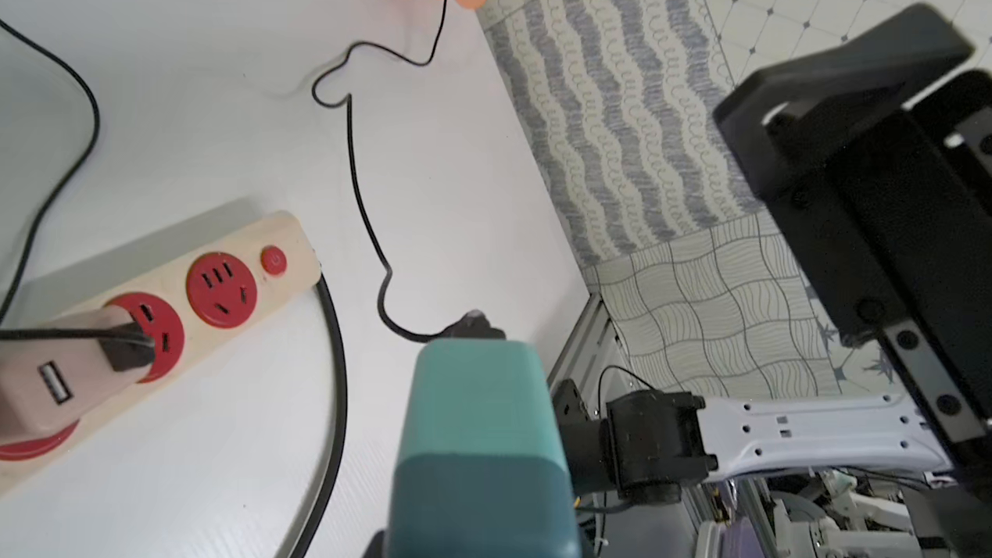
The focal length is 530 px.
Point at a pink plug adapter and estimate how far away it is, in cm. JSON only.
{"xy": [30, 386], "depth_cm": 15.1}
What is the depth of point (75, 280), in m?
0.232
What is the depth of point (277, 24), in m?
0.376
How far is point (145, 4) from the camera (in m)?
0.296
